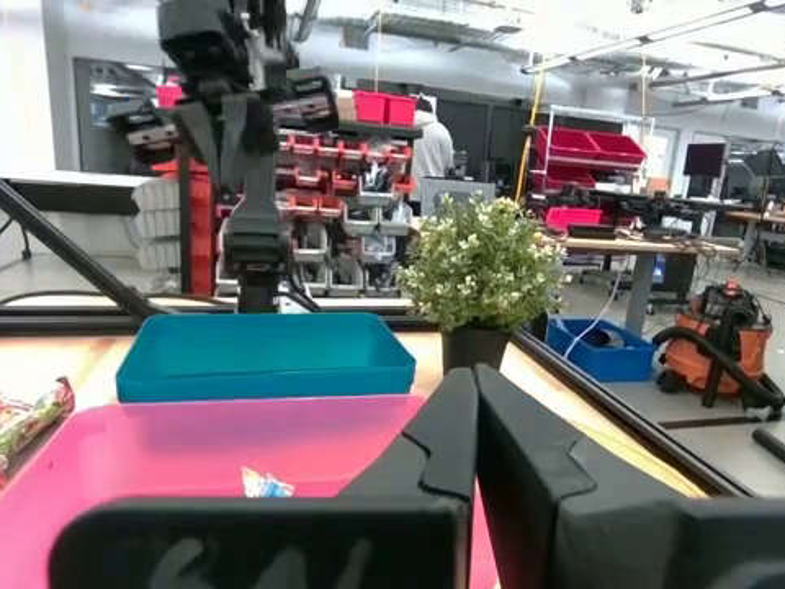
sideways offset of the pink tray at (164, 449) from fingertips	196 millimetres left.
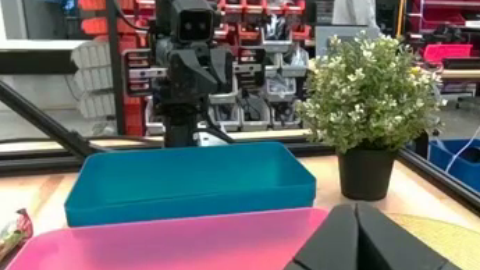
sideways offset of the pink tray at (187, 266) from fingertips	120 millimetres left.
